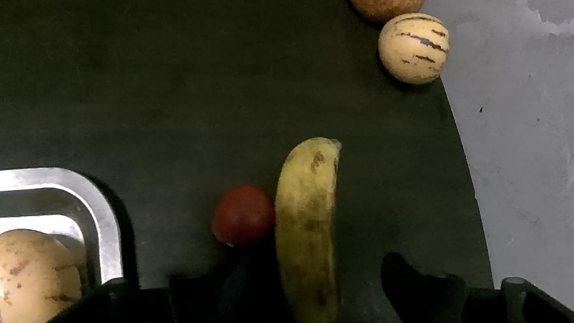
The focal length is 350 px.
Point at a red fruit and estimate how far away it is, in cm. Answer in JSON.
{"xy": [245, 213], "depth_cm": 15.4}
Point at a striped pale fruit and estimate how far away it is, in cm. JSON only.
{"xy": [413, 43], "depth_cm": 21.8}
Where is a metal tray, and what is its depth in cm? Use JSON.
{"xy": [51, 200], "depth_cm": 13.5}
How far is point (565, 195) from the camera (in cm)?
18.1
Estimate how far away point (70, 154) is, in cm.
15.2
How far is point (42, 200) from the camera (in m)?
0.13
